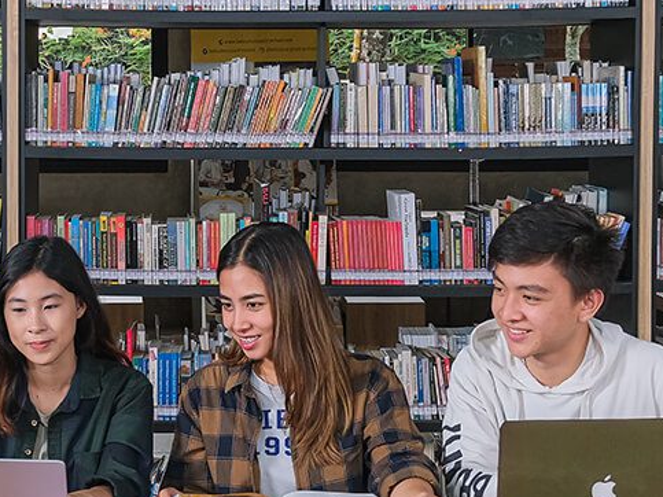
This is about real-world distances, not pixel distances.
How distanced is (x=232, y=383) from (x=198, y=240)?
1873 millimetres

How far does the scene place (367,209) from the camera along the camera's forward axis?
7701mm

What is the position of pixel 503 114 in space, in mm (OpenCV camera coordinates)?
(583, -458, 4883)

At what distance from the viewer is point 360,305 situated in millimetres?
5396

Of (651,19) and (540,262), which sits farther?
(651,19)

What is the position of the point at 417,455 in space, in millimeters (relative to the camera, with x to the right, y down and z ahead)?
(175, 424, 2917)

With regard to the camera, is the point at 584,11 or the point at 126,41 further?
the point at 126,41

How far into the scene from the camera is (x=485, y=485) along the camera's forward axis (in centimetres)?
273

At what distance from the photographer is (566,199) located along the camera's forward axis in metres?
4.87

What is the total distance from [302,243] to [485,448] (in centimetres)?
57

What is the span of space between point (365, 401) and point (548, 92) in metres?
2.13

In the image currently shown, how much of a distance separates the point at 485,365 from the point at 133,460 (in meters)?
0.76

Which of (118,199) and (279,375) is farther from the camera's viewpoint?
(118,199)

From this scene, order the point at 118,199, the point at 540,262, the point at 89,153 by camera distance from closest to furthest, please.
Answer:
the point at 540,262 < the point at 89,153 < the point at 118,199

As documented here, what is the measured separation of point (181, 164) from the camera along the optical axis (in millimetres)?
7659

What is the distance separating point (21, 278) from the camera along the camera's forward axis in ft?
9.44

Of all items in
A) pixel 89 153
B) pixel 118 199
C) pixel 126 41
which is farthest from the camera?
pixel 126 41

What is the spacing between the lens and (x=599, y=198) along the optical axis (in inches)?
197

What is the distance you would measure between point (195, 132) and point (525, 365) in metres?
2.12

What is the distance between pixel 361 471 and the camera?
3.01 meters

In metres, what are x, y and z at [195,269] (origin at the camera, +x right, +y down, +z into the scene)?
(-0.47, 0.07, 4.82)

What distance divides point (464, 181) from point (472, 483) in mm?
5109

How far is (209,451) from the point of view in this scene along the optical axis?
9.82 feet
